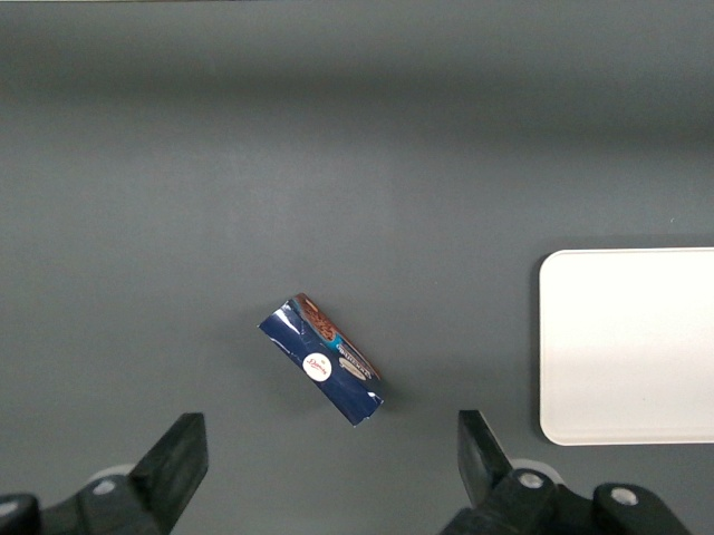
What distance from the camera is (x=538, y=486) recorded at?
100 millimetres

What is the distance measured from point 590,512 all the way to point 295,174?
0.498 meters

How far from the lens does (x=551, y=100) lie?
1.751ft

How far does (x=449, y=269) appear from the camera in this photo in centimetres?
55.1

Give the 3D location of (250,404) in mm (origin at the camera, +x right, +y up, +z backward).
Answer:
(-145, -173, -569)

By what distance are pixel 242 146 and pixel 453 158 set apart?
0.866 ft

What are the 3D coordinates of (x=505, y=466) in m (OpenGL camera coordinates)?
(0.038, -0.051, -0.113)

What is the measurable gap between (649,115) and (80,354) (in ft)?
2.575

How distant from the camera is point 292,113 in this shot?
21.13 inches

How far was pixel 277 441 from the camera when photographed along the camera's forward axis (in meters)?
0.576

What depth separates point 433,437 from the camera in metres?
0.573

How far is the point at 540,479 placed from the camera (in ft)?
0.335

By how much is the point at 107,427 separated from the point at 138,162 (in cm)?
35.0

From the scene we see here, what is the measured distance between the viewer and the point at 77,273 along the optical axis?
54.9 centimetres
